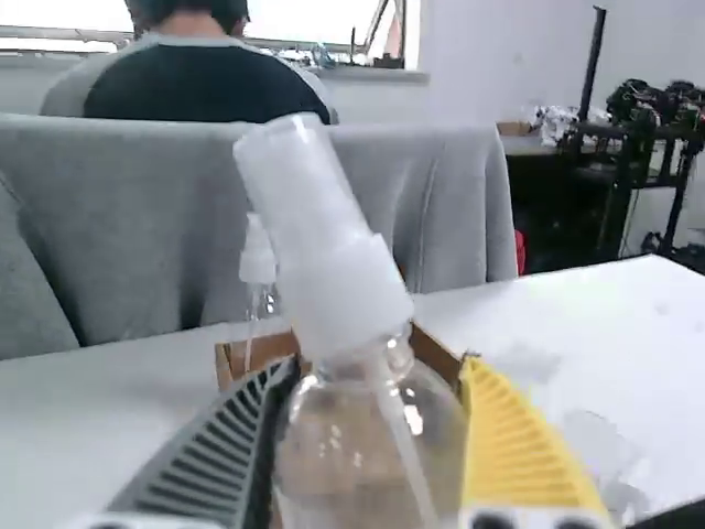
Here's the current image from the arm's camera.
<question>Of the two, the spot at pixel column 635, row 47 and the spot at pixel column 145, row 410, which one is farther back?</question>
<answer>My answer is the spot at pixel column 635, row 47.</answer>
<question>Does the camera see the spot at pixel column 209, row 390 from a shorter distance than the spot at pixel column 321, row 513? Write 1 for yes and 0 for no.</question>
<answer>0</answer>
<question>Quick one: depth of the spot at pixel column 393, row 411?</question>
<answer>Its depth is about 12.4 centimeters.</answer>
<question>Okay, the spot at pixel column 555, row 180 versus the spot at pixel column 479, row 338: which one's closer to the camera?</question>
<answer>The spot at pixel column 479, row 338, I think.</answer>
